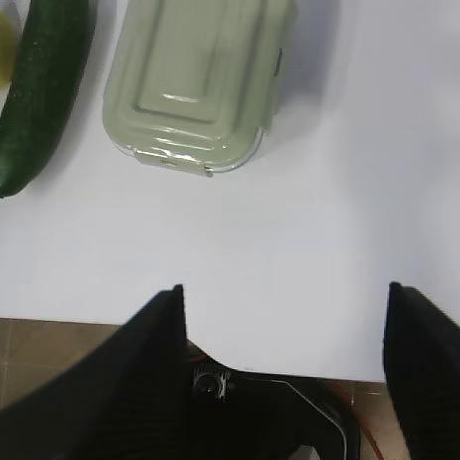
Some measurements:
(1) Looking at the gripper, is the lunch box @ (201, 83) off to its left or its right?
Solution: From what I can see, left.
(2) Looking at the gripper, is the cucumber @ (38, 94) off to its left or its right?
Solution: From what I can see, left.
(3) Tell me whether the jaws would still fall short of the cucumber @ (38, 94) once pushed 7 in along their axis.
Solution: Yes.
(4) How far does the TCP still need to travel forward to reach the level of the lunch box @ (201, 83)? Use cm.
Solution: About 19.6 cm.
